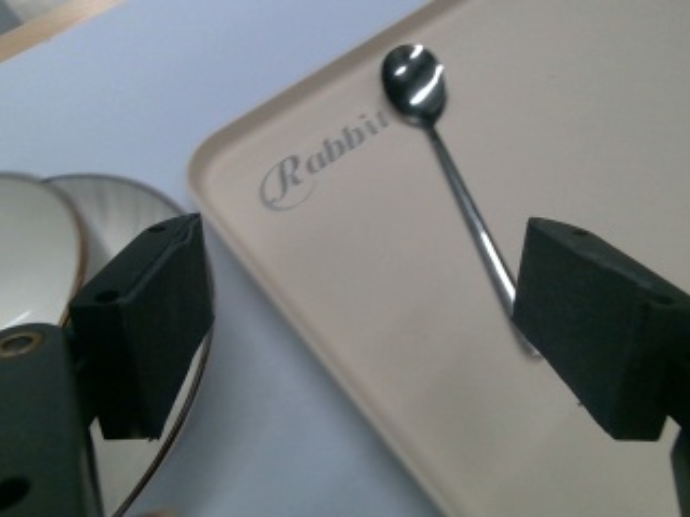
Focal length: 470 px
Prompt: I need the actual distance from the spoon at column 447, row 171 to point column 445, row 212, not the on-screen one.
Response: About 0.025 meters.

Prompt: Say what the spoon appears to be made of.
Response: The spoon appears to be made of shiny metal.

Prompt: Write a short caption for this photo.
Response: Gripper above a spoon on a beige tray

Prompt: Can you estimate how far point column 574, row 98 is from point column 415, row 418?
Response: About 0.192 meters.

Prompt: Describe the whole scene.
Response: A long-handled spoon lies on a beige tray with the word "Rabbit" printed near its corner. To the left, partly hidden by a dark gripper finger, is some pale dishware with dark rims. Everything rests on a pale bluish surface, and the gripper's two dark fingers reach in from the sides.

